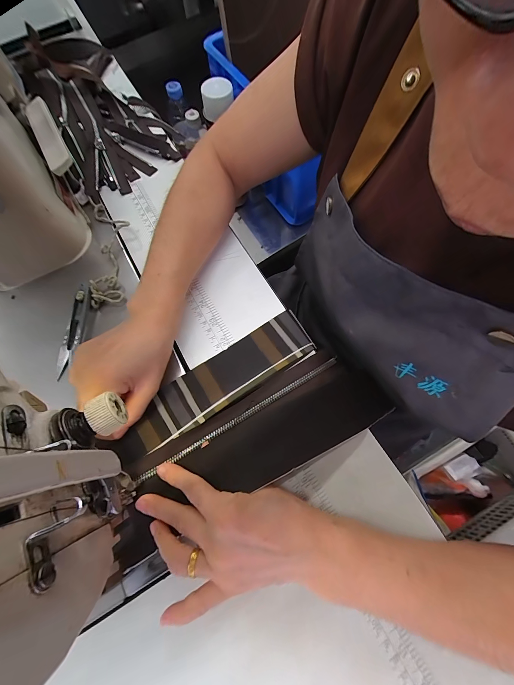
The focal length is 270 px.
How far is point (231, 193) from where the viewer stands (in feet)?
0.96

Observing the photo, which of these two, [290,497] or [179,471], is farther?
[179,471]

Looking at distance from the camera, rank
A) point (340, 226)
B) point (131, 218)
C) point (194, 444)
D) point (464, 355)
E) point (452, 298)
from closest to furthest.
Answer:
point (452, 298), point (464, 355), point (340, 226), point (194, 444), point (131, 218)

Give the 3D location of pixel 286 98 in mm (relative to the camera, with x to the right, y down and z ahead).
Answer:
(26, -217, 236)

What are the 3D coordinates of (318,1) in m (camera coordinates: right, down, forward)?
(0.044, -0.241, 0.188)

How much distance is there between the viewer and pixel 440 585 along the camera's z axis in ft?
0.56

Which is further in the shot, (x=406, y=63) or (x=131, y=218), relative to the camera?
(x=131, y=218)

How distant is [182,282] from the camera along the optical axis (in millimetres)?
263

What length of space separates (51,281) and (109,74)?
35.6 centimetres

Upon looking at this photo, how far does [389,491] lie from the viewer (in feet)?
0.76

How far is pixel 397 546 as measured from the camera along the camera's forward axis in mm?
189

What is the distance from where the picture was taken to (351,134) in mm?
209

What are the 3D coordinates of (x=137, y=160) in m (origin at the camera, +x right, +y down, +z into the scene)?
(-0.160, -0.244, 0.356)

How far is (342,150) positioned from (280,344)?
0.17 metres

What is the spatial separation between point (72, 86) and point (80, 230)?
0.808ft

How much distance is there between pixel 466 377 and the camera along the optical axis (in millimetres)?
186

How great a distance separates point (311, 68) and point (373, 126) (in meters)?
0.07

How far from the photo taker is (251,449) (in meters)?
0.23

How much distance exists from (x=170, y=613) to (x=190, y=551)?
0.04 m

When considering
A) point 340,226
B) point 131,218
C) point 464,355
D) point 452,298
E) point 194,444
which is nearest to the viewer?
point 452,298

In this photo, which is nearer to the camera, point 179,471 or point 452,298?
point 452,298

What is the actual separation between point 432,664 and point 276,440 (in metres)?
0.19

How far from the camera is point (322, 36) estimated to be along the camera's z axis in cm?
19.0
